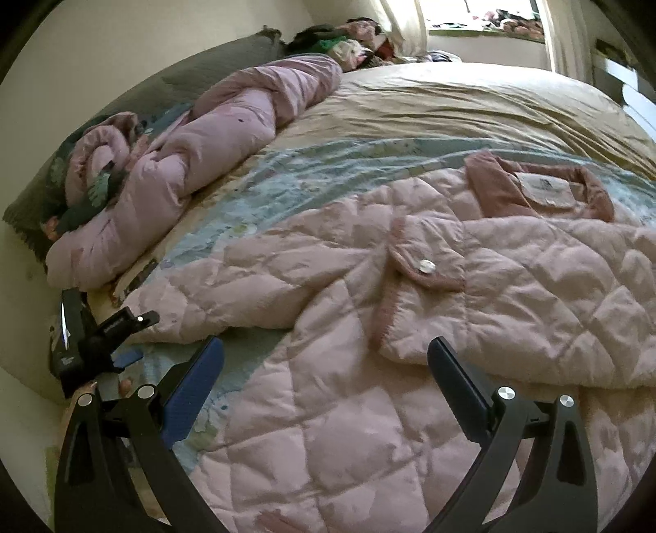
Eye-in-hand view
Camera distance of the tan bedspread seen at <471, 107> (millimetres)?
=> 483 mm
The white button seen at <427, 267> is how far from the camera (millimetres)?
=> 211 mm
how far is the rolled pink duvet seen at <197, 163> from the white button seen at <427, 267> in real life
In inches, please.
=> 26.3 in
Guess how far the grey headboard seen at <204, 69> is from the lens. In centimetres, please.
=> 101.6 cm
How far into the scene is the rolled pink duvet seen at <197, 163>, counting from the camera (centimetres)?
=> 59.9 cm
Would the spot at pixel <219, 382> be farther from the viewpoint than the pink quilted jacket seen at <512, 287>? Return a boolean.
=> true
